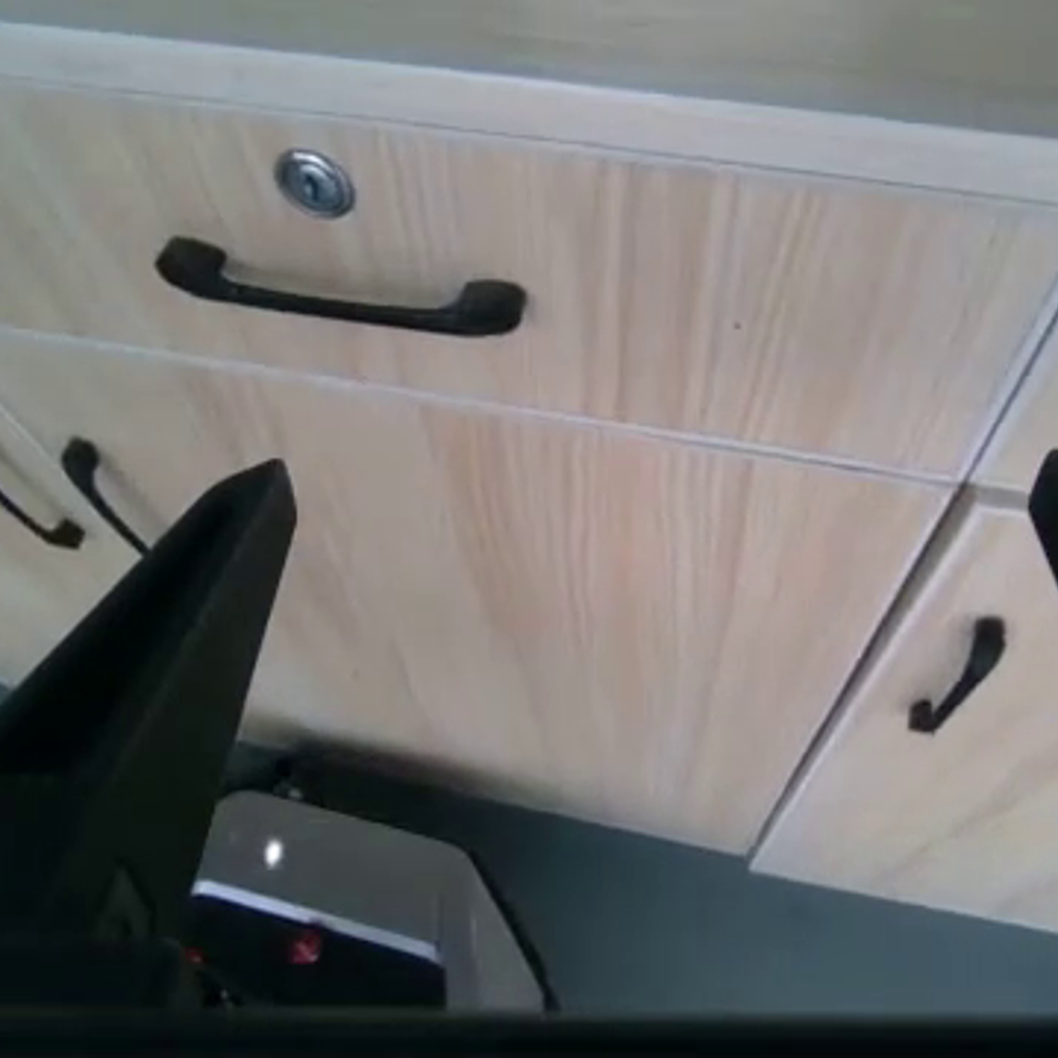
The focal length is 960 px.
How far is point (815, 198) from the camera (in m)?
0.257
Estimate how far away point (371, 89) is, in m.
0.251
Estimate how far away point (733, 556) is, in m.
0.428
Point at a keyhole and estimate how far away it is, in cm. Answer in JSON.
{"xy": [312, 180], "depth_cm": 28.2}
